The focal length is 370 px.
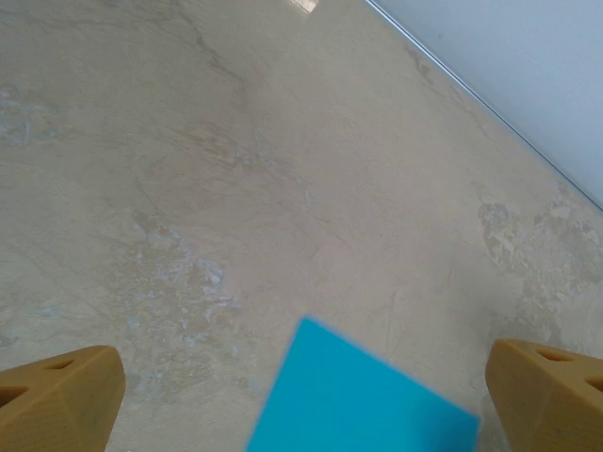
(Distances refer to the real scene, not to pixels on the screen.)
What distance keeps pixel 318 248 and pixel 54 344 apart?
0.184 m

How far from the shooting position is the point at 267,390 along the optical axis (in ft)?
0.803

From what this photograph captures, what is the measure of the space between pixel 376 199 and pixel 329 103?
0.100 metres

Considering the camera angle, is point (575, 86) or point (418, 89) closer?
point (418, 89)

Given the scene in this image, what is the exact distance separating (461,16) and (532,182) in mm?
228

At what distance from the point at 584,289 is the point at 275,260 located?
42.9 cm

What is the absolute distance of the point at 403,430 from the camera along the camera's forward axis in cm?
28.5

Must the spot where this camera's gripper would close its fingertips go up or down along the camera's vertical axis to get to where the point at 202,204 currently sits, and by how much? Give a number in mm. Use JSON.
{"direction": "up", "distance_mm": 48}

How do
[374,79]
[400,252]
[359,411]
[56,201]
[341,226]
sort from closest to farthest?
[56,201] → [359,411] → [341,226] → [400,252] → [374,79]

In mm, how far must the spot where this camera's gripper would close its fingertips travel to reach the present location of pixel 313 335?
184

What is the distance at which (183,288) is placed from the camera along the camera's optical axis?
0.238m

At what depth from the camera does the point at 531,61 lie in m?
0.462

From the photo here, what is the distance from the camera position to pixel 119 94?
251mm

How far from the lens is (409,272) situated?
0.331m

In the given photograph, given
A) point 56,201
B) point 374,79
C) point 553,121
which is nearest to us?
point 56,201

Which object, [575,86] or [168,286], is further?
[575,86]

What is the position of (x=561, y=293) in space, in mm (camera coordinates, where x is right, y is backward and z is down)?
(316, -435, 83)

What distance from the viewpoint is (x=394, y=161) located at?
0.361 m

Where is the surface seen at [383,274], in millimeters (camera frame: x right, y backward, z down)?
(74, -317, 44)

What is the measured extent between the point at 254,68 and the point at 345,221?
15.2 centimetres

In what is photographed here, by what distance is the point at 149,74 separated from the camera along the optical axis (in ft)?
0.873

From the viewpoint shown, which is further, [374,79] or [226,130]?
[374,79]

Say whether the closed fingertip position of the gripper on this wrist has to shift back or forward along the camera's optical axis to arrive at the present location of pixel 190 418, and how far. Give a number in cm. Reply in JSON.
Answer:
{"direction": "forward", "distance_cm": 12.6}

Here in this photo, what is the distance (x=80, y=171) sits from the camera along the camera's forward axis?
0.227 meters

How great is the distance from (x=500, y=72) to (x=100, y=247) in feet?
1.705

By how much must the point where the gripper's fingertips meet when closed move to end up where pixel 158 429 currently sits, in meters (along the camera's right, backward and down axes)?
(-0.081, -0.116, 0.085)

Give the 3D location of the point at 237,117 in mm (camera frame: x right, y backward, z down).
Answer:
(-48, -291, -85)
